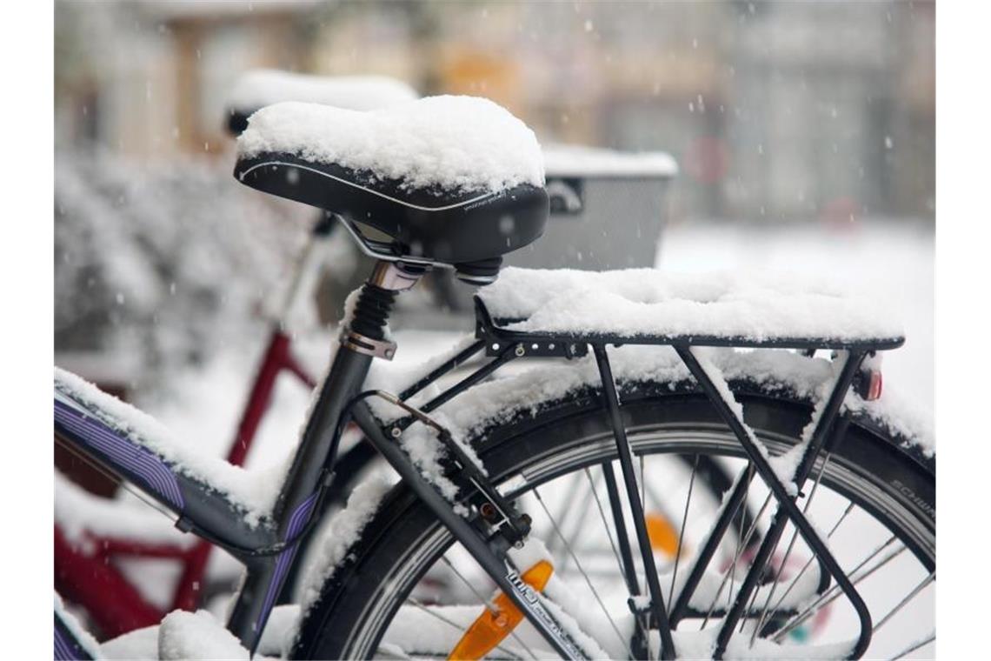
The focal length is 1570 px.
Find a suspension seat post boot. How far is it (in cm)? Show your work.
Location: (377, 308)
Edge pixels: (358, 352), (401, 262)
Span in pixels = √((401 − 358)² + (352 − 262)²) = 100 px
True span ≈ 8.0 cm
Distance from the camera = focal length × true span / span in pixels = 1570 × 8.0 / 100 = 125.6 cm
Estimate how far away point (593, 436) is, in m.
1.280
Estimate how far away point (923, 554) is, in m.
1.315
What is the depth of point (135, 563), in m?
1.741
